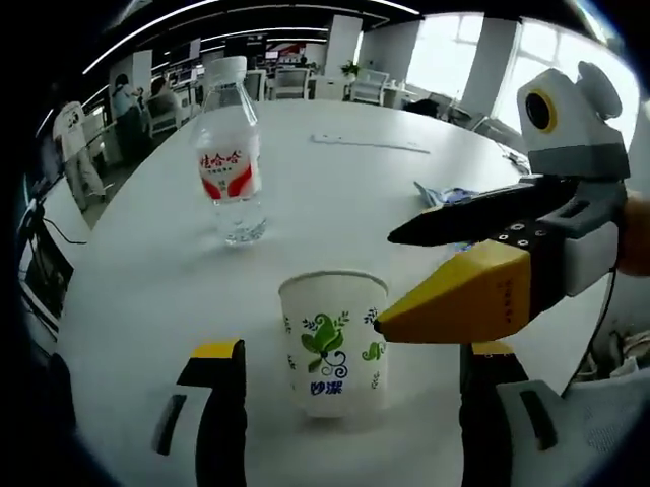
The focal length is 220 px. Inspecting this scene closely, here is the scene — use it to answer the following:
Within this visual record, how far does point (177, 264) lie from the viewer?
0.173 meters

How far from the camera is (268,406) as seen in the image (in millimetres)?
112

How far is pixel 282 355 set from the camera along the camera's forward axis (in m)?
0.141

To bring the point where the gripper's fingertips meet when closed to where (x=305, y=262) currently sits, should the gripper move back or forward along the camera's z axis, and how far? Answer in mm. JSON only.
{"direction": "forward", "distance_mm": 78}

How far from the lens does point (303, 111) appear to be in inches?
23.96

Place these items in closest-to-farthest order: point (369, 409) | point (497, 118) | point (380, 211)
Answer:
1. point (369, 409)
2. point (380, 211)
3. point (497, 118)

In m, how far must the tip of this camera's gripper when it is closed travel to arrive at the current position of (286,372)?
0.055

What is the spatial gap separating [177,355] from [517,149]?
283.5cm

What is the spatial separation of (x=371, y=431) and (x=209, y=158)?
0.740ft

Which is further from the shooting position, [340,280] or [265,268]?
[265,268]

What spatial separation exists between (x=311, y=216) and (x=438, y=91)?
3.876 metres

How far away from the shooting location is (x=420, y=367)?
147 millimetres

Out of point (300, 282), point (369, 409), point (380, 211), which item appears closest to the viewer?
point (369, 409)

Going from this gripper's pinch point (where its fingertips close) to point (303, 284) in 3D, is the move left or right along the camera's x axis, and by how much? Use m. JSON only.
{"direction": "left", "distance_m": 0.022}

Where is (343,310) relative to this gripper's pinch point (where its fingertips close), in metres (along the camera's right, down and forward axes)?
(0.001, -0.019, -0.015)

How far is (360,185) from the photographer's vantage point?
312mm

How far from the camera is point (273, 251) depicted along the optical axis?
0.672 ft

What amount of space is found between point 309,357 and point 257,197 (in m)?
0.136

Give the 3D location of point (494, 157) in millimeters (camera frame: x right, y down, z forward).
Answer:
(626, -391, 691)

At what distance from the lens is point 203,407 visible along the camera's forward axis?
0.097 meters

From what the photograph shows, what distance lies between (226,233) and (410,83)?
456.6 centimetres

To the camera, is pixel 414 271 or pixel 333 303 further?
pixel 414 271

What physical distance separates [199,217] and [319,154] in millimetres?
241

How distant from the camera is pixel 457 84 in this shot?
223.0 centimetres

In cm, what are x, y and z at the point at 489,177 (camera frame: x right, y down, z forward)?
(40.3, -20.6, 48.4)

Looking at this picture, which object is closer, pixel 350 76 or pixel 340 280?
pixel 340 280

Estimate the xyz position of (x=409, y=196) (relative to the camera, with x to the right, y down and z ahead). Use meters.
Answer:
(0.098, -0.082, 0.313)
